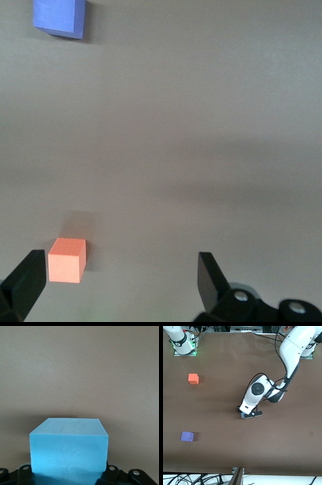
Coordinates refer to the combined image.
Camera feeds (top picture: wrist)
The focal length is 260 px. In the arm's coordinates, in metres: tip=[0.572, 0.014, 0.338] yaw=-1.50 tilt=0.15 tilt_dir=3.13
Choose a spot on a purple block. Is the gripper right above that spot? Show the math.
Purple block: pixel (59, 17)
Spot straight below the gripper: (135, 146)
Gap right in the picture ~ -0.108 m
Gap up in the picture ~ 0.206 m
Picture right, in the arm's axes = (cos(yaw), sin(yaw)) = (cos(-1.50), sin(-1.50)) = (0.071, -0.997)
Picture up, in the arm's axes = (-sin(yaw), cos(yaw)) = (0.997, 0.071)
Move = gap right * picture right + gap up * picture up = -0.108 * (0.071, -0.997) + 0.206 * (0.997, 0.071) = (0.198, 0.122) m
Target = tip + move = (0.572, 0.014) + (0.198, 0.122) = (0.770, 0.136) m
Distance to move = sqrt(0.198**2 + 0.122**2) = 0.233 m
Lined up (within 0.02 m)? 0.233 >= 0.02, so no
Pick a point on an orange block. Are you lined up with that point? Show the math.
Orange block: pixel (66, 259)
Spot straight below the gripper: (135, 146)
Gap right in the picture ~ -0.135 m
Gap up in the picture ~ -0.211 m
Picture right, in the arm's axes = (cos(yaw), sin(yaw)) = (cos(-1.50), sin(-1.50)) = (0.071, -0.997)
Picture up, in the arm's axes = (-sin(yaw), cos(yaw)) = (0.997, 0.071)
Move = gap right * picture right + gap up * picture up = -0.135 * (0.071, -0.997) + (-0.211) * (0.997, 0.071) = (-0.220, 0.120) m
Target = tip + move = (0.572, 0.014) + (-0.220, 0.120) = (0.352, 0.134) m
Distance to move = sqrt((-0.220)**2 + 0.120**2) = 0.251 m
Lined up (within 0.02 m)? 0.251 >= 0.02, so no
